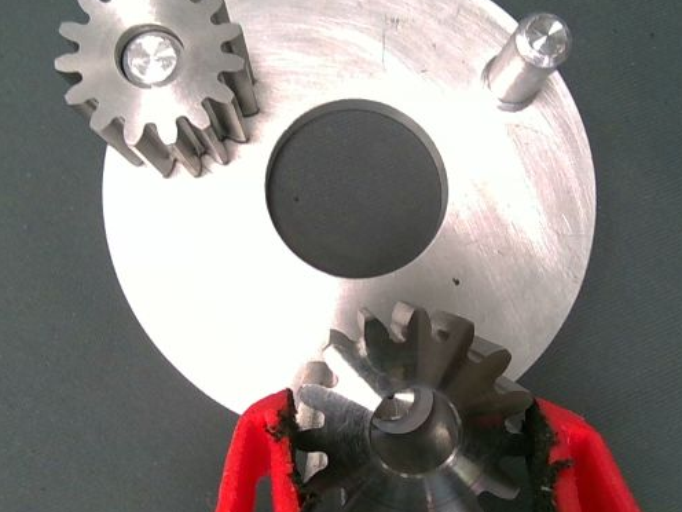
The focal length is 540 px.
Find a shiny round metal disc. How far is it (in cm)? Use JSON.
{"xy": [373, 33], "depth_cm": 14.8}
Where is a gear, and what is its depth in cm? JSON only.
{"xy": [175, 95], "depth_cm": 11.7}
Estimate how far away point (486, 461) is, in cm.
9.0
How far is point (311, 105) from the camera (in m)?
0.148
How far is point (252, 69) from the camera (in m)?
0.145
